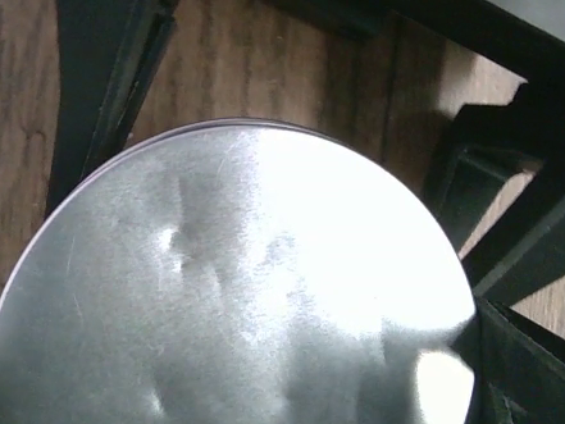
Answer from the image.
| the round metal lid height off gripper centerline, wrist view (cm) | up by 1.9 |
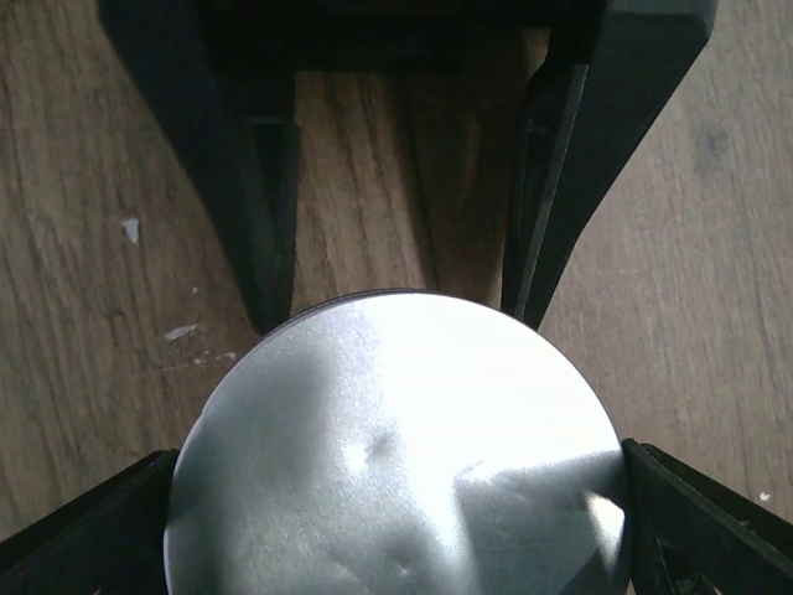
| the round metal lid height off gripper centerline, wrist view (cm) | up by 1.4 |
